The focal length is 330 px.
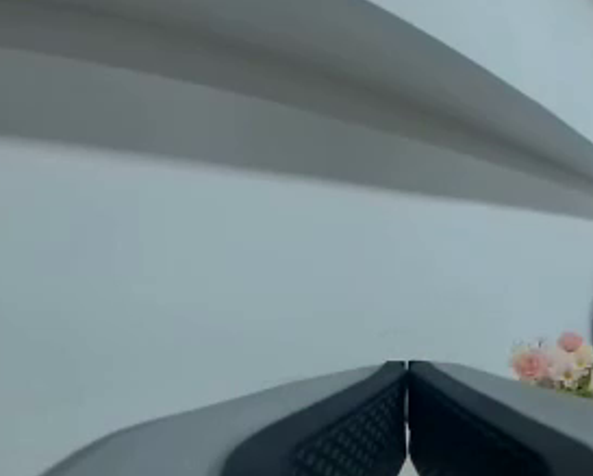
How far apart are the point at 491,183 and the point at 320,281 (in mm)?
445

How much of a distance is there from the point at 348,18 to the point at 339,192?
0.747 ft

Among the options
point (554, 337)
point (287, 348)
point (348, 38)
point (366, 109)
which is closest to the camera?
point (348, 38)

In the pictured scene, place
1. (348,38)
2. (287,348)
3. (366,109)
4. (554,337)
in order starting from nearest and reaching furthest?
(348,38) < (287,348) < (366,109) < (554,337)

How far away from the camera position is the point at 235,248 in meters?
0.400

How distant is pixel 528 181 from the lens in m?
0.669

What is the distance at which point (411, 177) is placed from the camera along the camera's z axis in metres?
0.513

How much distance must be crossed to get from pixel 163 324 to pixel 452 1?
1.769ft

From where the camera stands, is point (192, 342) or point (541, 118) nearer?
point (192, 342)

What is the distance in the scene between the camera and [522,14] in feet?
1.461

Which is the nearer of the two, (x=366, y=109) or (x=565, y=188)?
(x=366, y=109)

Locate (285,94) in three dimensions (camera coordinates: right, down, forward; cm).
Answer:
(-2.2, -19.2, 43.3)

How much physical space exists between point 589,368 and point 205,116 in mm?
604

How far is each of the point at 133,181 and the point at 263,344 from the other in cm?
23.2

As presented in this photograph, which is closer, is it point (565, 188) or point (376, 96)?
point (376, 96)

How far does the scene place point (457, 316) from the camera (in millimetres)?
531

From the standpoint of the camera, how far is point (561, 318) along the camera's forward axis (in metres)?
0.703

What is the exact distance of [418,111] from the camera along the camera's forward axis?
0.523m

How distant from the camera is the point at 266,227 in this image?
41.6cm

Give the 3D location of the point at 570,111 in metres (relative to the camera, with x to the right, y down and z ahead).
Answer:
(0.552, -0.264, 0.488)

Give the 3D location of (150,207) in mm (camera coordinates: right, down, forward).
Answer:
(-159, -30, 369)

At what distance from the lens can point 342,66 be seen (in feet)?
1.389

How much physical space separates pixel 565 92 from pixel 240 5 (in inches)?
25.56
